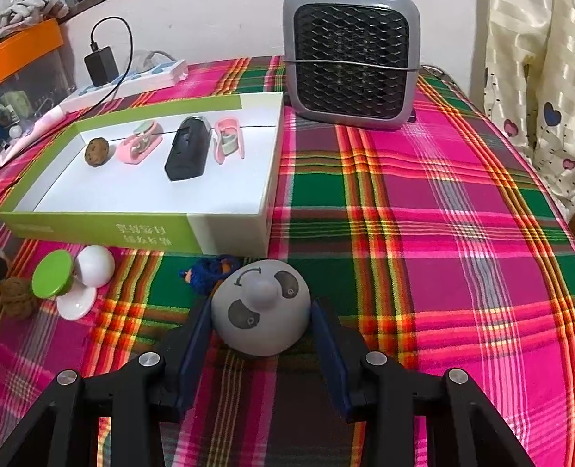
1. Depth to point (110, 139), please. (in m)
0.258 m
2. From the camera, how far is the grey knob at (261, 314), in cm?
10.9 cm
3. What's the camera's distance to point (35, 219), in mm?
147 mm
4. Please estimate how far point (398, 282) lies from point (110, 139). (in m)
0.307 m
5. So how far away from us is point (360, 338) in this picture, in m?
0.089 m
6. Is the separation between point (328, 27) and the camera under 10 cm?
no
